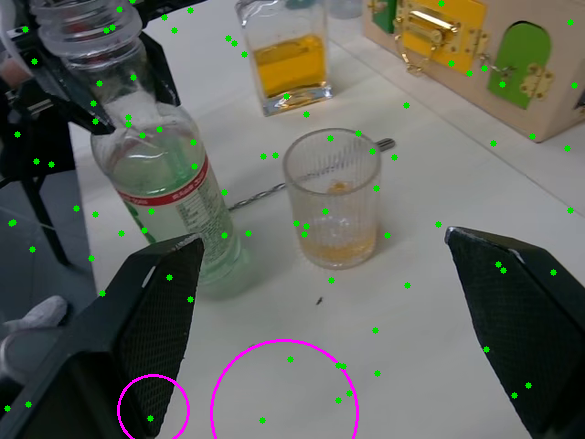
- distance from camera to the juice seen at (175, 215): 0.22 m
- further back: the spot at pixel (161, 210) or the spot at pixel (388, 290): the spot at pixel (388, 290)
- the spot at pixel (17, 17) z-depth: 0.18 m
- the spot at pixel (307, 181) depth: 0.28 m
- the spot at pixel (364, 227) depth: 0.27 m
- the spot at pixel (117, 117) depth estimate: 0.17 m
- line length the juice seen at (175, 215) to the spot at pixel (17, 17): 0.12 m
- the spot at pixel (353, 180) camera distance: 0.29 m
